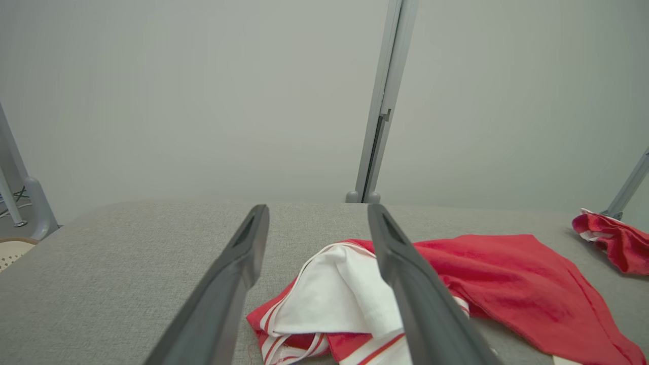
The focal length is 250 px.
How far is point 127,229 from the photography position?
32.7 cm

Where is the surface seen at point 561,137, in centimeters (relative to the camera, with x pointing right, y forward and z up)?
(77.6, 78.4, 18.4)

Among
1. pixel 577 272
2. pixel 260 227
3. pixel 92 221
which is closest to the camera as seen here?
pixel 260 227

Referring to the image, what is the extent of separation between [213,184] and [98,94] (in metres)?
0.347

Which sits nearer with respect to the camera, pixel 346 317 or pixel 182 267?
pixel 346 317

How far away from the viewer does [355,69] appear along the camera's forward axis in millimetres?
642

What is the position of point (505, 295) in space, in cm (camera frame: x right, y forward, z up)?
(17.4, 23.3, -9.9)

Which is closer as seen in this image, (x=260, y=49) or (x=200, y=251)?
(x=200, y=251)

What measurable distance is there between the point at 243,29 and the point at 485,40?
0.621 m

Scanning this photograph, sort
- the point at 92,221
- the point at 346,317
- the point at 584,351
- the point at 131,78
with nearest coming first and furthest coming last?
the point at 346,317 → the point at 584,351 → the point at 92,221 → the point at 131,78

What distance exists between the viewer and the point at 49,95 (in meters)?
0.566

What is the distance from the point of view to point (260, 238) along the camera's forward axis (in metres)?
0.090

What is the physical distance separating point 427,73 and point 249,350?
2.397ft

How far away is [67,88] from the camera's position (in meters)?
0.567

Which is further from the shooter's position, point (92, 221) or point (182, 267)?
point (92, 221)

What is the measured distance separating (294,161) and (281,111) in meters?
0.145

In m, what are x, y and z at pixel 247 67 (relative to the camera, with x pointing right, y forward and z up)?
(-0.190, 0.606, 0.310)

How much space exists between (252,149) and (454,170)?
631 millimetres

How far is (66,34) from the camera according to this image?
1.703 ft

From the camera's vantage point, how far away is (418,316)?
0.203 ft

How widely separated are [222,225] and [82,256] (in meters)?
0.158

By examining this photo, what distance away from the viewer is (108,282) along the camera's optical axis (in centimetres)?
24.6

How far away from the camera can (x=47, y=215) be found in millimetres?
708
